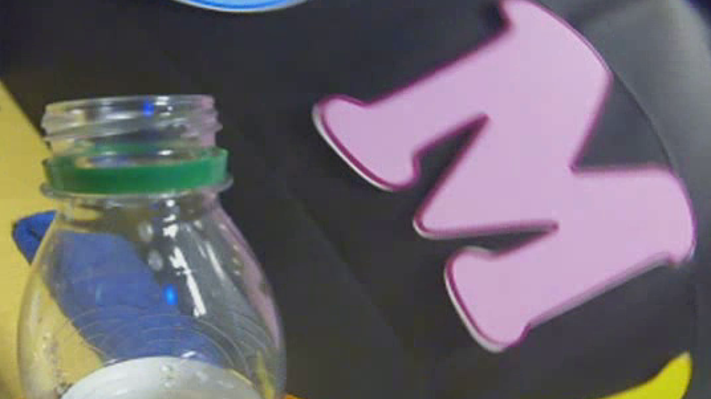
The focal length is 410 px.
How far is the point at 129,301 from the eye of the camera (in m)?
0.07

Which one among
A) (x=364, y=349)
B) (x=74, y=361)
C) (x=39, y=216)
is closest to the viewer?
(x=74, y=361)

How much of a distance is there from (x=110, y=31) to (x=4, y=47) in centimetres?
22.7

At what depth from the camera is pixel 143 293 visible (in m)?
0.07

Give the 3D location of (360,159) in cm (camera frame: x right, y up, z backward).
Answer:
(0.7, 4.6, -41.6)

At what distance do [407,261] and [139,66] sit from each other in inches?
15.87

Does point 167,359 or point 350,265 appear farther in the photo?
point 350,265

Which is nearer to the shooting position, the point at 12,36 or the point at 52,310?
the point at 52,310

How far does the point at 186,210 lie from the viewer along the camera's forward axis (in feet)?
0.25

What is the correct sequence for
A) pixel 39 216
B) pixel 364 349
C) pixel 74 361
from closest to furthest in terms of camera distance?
pixel 74 361 < pixel 39 216 < pixel 364 349

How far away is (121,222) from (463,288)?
0.40 meters

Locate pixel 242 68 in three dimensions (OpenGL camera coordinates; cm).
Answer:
(-10.9, 16.6, -41.1)

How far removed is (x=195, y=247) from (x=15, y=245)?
390mm

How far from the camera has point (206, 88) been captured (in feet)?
1.38

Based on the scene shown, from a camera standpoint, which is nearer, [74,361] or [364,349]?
[74,361]

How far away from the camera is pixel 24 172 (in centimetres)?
38.3

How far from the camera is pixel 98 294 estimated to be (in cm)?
6.5

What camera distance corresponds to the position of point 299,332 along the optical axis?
1.548ft

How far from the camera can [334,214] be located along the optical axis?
433 millimetres

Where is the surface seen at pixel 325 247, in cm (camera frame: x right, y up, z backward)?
(-3.4, -5.9, -44.3)

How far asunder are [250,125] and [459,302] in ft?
1.03

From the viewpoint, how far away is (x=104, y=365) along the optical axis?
6.3 cm

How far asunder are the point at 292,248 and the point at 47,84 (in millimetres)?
443
